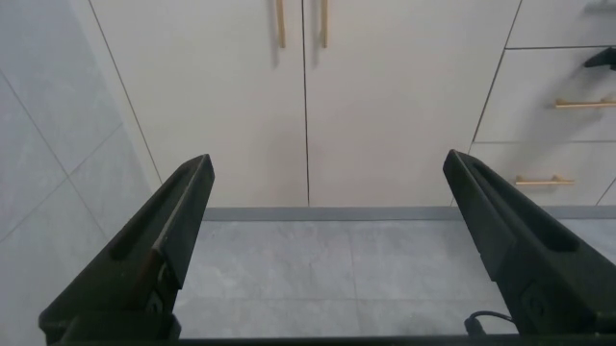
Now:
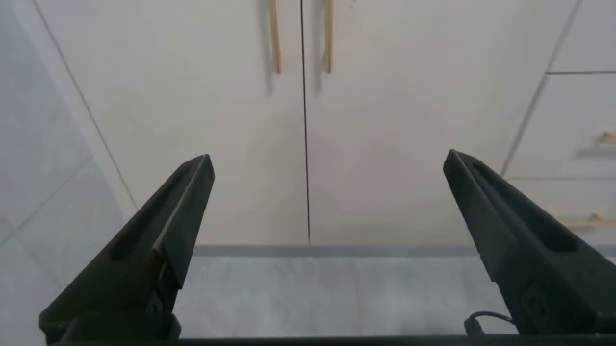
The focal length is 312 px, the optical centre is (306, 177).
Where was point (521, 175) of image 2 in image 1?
[489, 139]
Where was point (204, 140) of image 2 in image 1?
[219, 108]
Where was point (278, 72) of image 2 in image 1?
[283, 47]
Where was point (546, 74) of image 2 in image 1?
[504, 49]
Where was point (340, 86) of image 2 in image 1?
[333, 59]
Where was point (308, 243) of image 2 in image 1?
[307, 205]
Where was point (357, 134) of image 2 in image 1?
[349, 101]
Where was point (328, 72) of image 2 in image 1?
[324, 47]
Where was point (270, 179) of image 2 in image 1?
[275, 143]
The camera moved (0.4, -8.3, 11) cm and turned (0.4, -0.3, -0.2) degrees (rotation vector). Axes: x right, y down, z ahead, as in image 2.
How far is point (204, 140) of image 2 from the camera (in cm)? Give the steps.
In image 1: (219, 108)
Lens distortion: small
With the camera's turn undone = (219, 108) rotated by (-0.4, 0.3, 0.2) degrees = (221, 110)
Parallax in y = 110 - 140 = -30 px
Pixels from centre = 110 - 177 = -67 px
Depth = (focal length * move down - pixels from centre * move ahead) / parallax = (312 * (-8.3) - (-67) * 11) / (-30) = (-2589.6 - (-737)) / (-30) = -1852.6 / (-30) = 61.8 cm
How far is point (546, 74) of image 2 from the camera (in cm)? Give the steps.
In image 1: (504, 49)
Lens distortion: small
With the camera's turn undone = (504, 49) rotated by (-0.4, 0.3, 0.2) degrees = (506, 52)
Parallax in x = 506 - 546 = -40 px
Pixels from centre = 506 - 306 = 200 px
Depth = (focal length * move right - pixels from centre * move ahead) / parallax = (312 * 0.4 - 200 * 11) / (-40) = (124.8 - 2200) / (-40) = -2075.2 / (-40) = 51.9 cm
